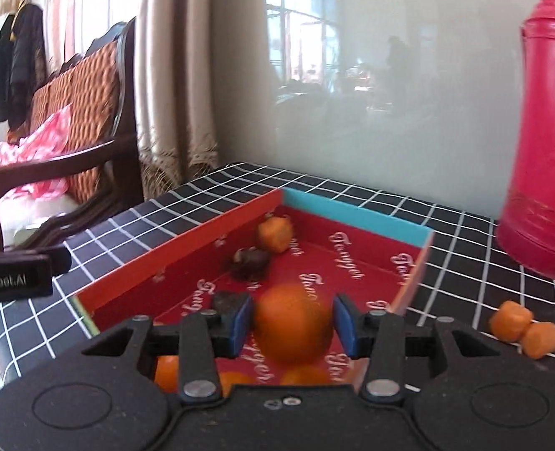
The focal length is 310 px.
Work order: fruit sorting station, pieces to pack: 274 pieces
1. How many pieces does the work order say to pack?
The work order says to pack 274 pieces.
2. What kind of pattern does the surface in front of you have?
Black with a white grid
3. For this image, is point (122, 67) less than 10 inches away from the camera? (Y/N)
N.
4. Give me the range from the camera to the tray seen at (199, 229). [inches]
9.9
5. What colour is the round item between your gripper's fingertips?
Orange
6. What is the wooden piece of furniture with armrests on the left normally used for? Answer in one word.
Sitting
